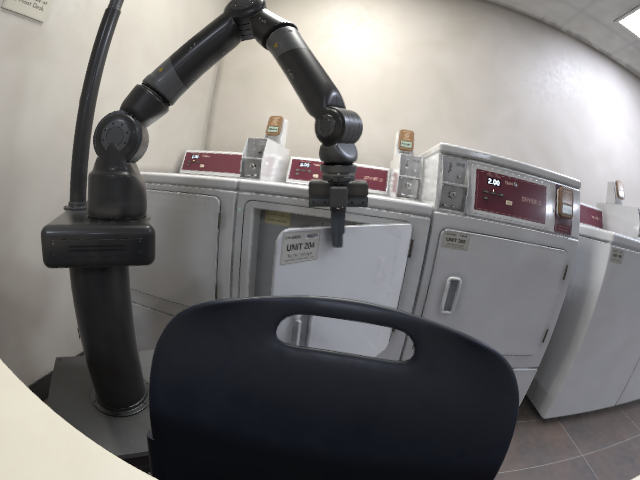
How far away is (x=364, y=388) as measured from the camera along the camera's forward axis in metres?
0.298

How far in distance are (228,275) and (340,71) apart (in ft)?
4.848

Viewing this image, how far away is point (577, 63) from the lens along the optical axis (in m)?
1.374

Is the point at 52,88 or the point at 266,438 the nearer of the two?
the point at 266,438

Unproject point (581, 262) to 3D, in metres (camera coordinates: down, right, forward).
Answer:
(0.105, 1.220, 0.971)

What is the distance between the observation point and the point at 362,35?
64.16 inches

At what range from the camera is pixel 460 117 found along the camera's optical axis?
5.385ft

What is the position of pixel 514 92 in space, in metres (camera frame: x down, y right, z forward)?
(-1.032, 1.361, 1.540)

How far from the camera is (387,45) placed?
1.621m

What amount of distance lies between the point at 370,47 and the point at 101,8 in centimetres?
160.4

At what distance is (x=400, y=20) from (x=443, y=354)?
2132 mm

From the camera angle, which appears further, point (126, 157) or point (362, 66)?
point (362, 66)

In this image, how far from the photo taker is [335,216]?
0.558m

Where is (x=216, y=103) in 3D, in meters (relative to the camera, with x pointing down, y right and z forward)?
(-0.979, -0.742, 1.844)

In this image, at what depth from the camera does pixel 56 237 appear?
40.0 centimetres

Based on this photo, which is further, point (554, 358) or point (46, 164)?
point (554, 358)

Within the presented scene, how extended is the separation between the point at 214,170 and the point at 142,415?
132.8 centimetres

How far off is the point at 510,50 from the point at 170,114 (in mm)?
2343

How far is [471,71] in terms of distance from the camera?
1.567 meters

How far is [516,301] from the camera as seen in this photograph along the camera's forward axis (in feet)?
3.033

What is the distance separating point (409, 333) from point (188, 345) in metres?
0.249

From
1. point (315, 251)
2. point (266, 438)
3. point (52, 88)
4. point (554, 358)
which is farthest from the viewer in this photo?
point (554, 358)

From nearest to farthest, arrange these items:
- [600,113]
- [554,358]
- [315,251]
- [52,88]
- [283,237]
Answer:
[283,237] < [315,251] < [52,88] < [554,358] < [600,113]
